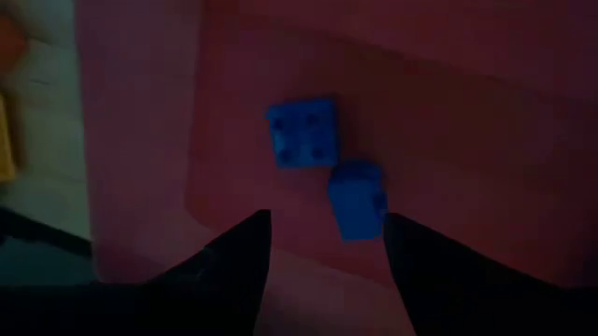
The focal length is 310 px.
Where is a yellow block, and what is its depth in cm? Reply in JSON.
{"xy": [7, 161], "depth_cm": 21.8}
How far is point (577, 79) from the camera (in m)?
0.137
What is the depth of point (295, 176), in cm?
18.7
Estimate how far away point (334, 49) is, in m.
0.154
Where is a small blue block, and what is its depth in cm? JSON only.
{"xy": [304, 127], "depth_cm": 14.8}
